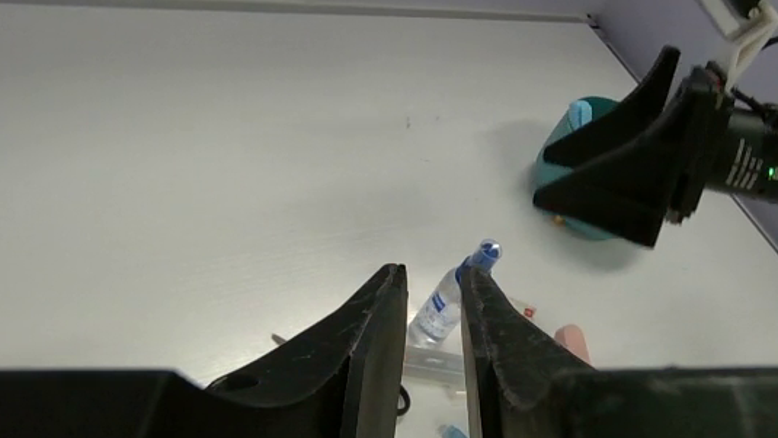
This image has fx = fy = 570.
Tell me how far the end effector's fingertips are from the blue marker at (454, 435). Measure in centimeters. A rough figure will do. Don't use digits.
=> Thirty-two centimetres
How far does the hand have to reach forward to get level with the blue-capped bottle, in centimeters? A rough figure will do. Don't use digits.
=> Fourteen centimetres
